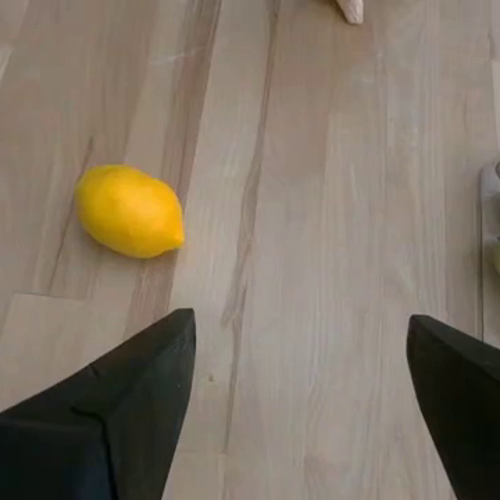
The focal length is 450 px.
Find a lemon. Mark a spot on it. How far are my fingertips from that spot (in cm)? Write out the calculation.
Where the fingertips would meet: pixel (308, 329), depth ~ 10.9 cm
Lemon: pixel (128, 203), depth ~ 25.1 cm
Forward = object depth - fingertip depth = 25.1 - 10.9 = 14.2 cm
Right of the fingertips ~ -8.7 cm
Down from the fingertips ~ -4.6 cm
Straight-line distance = sqrt(forward**2 + right**2 + down**2) = sqrt(14.2**2 + (-8.7)**2 + (-4.6)**2) = 17.3 cm
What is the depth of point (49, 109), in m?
0.310
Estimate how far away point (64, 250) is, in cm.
28.3
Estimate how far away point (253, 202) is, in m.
0.313
